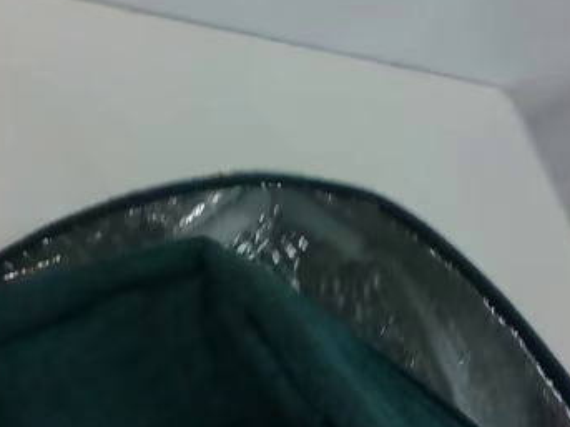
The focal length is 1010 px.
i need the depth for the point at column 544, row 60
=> Approximately 91.0 cm
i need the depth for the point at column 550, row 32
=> Approximately 84.8 cm
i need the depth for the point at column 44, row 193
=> Approximately 45.1 cm
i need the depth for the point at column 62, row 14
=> Approximately 51.7 cm
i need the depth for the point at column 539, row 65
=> Approximately 91.5 cm
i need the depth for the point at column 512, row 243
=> Approximately 81.3 cm
